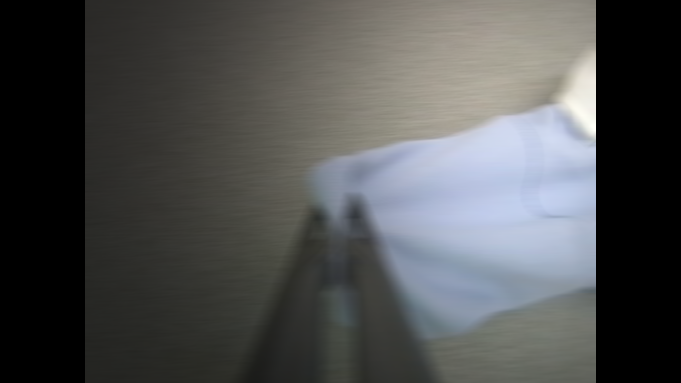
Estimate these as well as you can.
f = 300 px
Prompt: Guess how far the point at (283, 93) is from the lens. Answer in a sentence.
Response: Its depth is about 0.199 meters.

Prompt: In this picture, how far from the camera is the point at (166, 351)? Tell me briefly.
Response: 0.155 meters, roughly.

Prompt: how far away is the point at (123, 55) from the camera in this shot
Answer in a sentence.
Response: The depth is 0.219 meters.

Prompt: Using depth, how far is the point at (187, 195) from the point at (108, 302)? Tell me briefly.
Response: Roughly 0.075 meters.

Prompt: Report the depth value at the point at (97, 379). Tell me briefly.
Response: Looks like 0.152 meters.

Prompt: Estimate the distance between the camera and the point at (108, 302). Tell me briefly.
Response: Close to 0.162 meters.

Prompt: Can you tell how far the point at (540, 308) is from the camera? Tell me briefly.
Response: Around 0.158 meters.

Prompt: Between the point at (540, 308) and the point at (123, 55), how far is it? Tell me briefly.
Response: Approximately 0.329 meters.

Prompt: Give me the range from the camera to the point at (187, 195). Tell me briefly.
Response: 0.179 meters from the camera.

